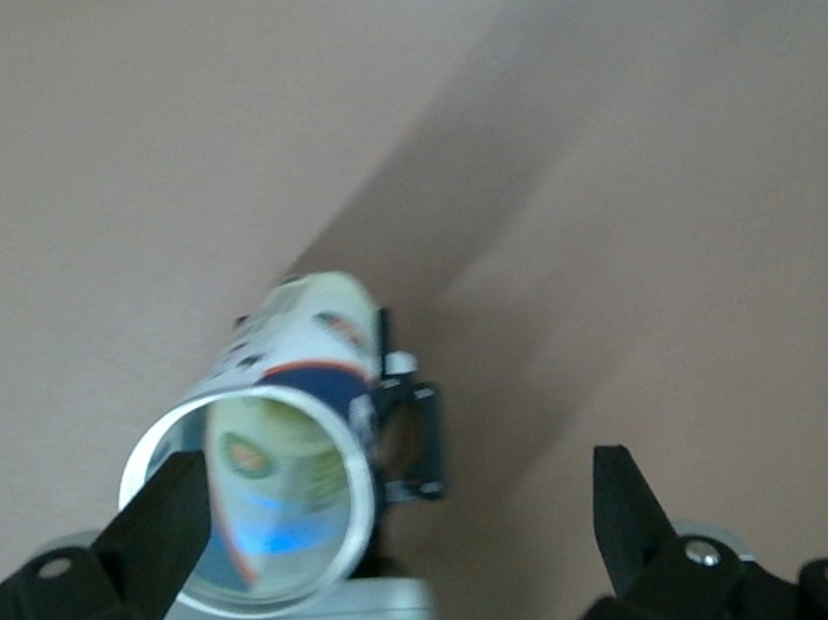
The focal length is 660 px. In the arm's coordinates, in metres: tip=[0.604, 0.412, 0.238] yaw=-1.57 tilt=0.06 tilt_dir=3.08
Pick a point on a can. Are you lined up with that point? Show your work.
Can: at (300, 507)
Spot straight below the gripper: (425, 251)
Error right in the picture: about -0.042 m
Error up in the picture: about -0.055 m
Picture right, in the arm's axes = (cos(yaw), sin(yaw)) = (cos(-1.57), sin(-1.57)) = (0.001, -1.000)
Picture up, in the arm's axes = (-sin(yaw), cos(yaw)) = (1.000, 0.001)
Move = error right * picture right + error up * picture up = -0.042 * (0.001, -1.000) + (-0.055) * (1.000, 0.001) = (-0.055, 0.042) m
New position = tip + move = (0.604, 0.412) + (-0.055, 0.042) = (0.549, 0.454) m
Length of the move = sqrt((-0.055)^2 + 0.042^2) = 0.069 m
Lined up (within 0.02 m)? 0.069 >= 0.02, so no
